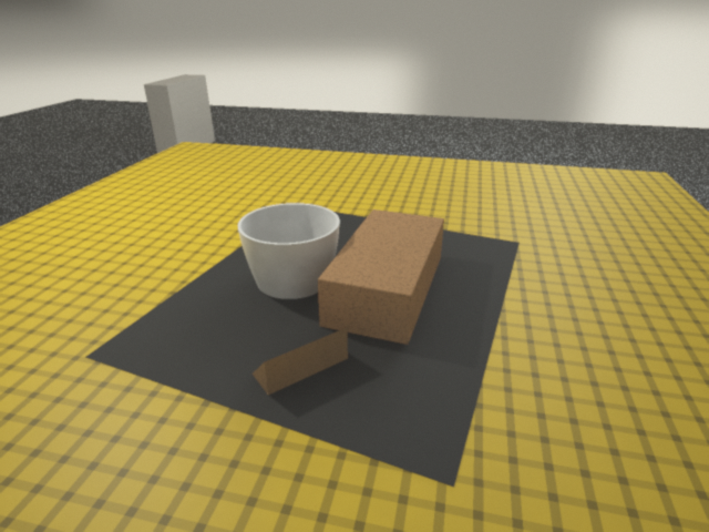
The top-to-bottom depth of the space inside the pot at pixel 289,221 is 0.07 meters.
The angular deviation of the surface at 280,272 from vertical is 11 deg.
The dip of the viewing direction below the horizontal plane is 29 deg.
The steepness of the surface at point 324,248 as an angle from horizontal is 83 deg.
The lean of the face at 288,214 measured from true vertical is 6 deg.
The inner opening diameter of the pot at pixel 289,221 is 0.11 meters.
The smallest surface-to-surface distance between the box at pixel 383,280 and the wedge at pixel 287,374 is 0.02 meters.
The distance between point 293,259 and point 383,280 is 0.11 meters.
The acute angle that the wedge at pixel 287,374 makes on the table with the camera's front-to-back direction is 55 deg.
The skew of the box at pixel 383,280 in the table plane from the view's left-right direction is 71 deg.
